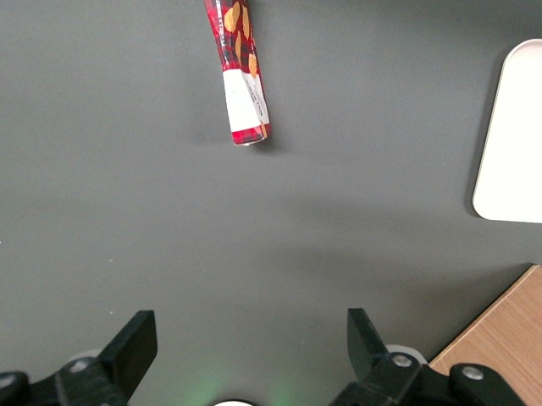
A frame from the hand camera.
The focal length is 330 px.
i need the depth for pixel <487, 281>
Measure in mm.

~566mm

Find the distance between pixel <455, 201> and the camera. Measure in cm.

~53.3cm

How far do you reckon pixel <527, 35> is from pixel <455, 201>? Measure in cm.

~25.2cm

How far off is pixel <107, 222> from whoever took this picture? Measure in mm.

~580mm

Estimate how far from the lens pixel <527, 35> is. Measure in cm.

~46.4cm

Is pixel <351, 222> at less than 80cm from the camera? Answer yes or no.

yes

